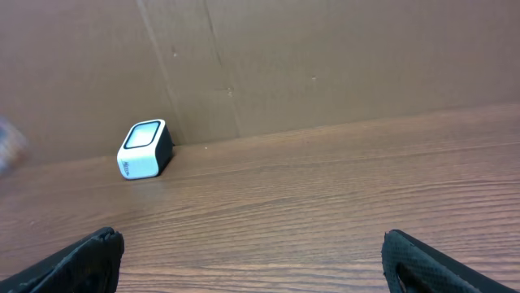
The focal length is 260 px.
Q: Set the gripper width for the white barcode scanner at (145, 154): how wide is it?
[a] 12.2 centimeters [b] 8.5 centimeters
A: a
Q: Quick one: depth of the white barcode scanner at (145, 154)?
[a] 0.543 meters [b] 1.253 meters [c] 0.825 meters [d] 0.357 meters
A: a
